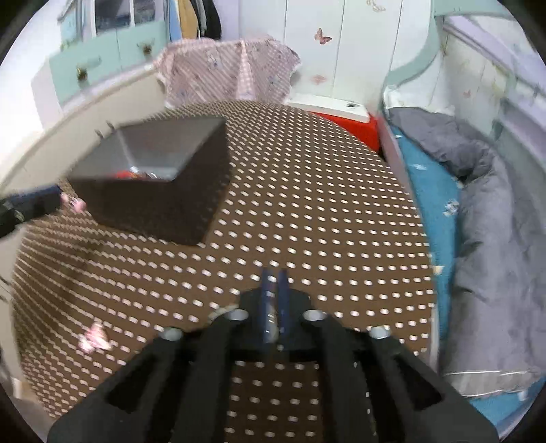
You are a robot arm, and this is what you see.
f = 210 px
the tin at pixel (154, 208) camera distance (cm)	13.1
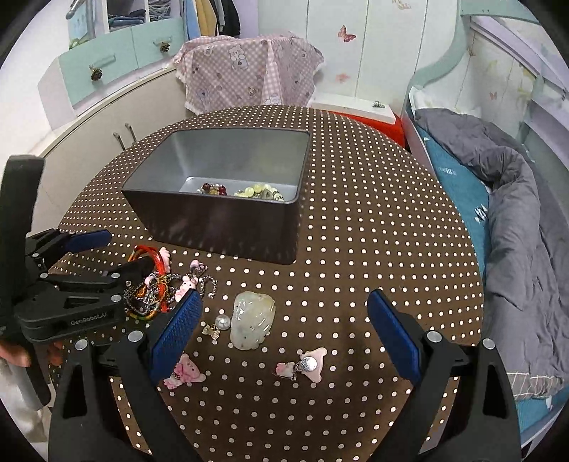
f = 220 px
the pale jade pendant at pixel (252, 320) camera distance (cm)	14.0
